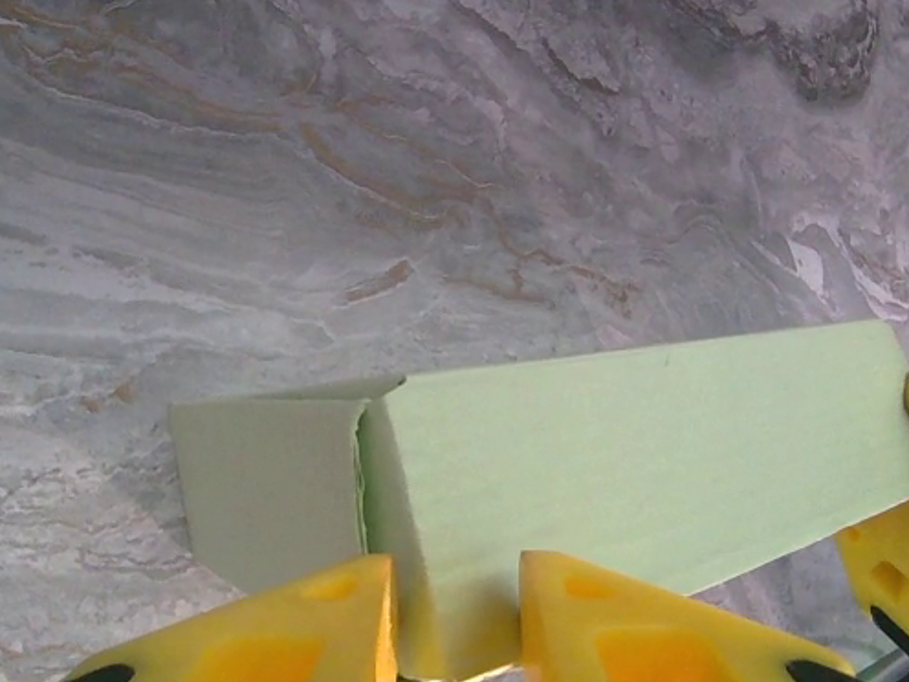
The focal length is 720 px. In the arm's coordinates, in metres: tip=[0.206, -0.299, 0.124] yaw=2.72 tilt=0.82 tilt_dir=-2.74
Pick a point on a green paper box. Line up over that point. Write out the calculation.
Green paper box: at (655, 459)
Going straight down, the gripper lands at: (453, 592)
Gap right in the picture ≈ 0.043 m
Gap up in the picture ≈ 0.015 m
Picture right, in the arm's axes = (cos(yaw), sin(yaw)) = (cos(2.72), sin(2.72)) = (-0.912, 0.409)
Picture up, in the arm's axes = (-sin(yaw), cos(yaw)) = (-0.409, -0.912)
Move = gap right × picture right + gap up × picture up = 0.043 × (-0.912, 0.409) + 0.015 × (-0.409, -0.912) = (-0.045, 0.004) m
Target = tip + move = (0.206, -0.299) + (-0.045, 0.004) = (0.161, -0.295) m
Length of the move = √((-0.045)² + 0.004²) = 0.045 m
Lined up before the move (within 0.02 m)? 0.045 ≥ 0.02, so no
